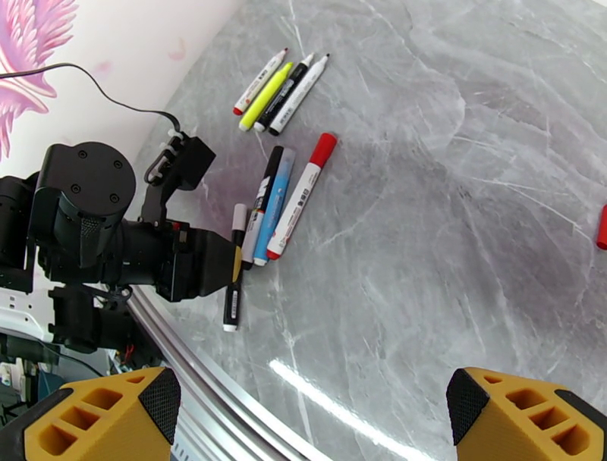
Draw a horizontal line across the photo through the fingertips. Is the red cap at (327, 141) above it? yes
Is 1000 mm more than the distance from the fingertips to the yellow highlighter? yes
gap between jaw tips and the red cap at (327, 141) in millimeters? 284
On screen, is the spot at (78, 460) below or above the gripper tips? below
